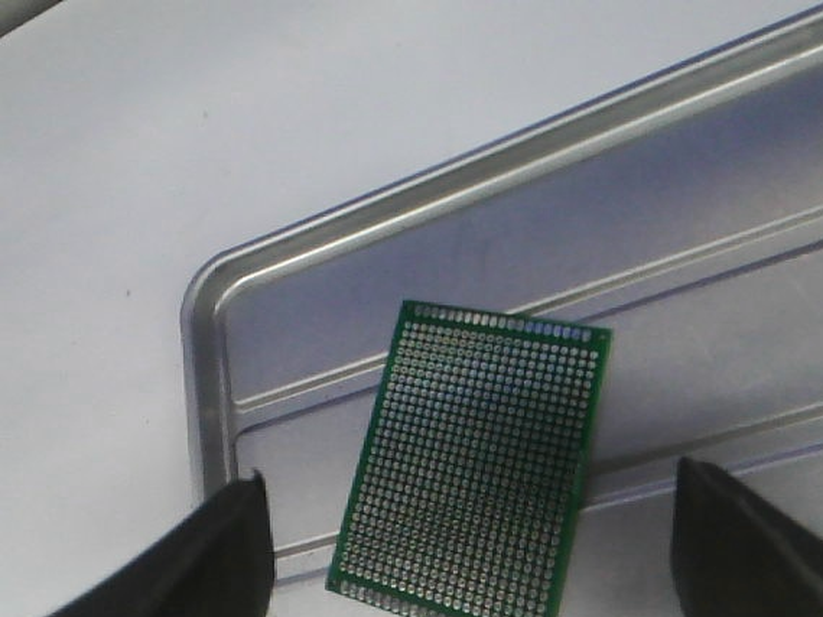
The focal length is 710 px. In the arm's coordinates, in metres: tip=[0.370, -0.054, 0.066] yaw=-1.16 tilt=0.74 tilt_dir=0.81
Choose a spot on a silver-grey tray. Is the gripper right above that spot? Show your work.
Silver-grey tray: pixel (724, 213)
Spot straight below the gripper: (562, 535)
Error right in the picture ≈ 0.046 m
Error up in the picture ≈ 0.077 m
Picture right, in the arm's axes = (cos(yaw), sin(yaw)) = (cos(-1.16), sin(-1.16)) = (0.399, -0.917)
Picture up, in the arm's axes = (-sin(yaw), cos(yaw)) = (0.917, 0.399)
Move = error right × picture right + error up × picture up = 0.046 × (0.399, -0.917) + 0.077 × (0.917, 0.399) = (0.089, -0.011) m
Target = tip + move = (0.370, -0.054) + (0.089, -0.011) = (0.459, -0.065) m
Length of the move = √(0.089² + (-0.011)²) = 0.090 m
Lined up (within 0.02 m)? 0.090 ≥ 0.02, so no
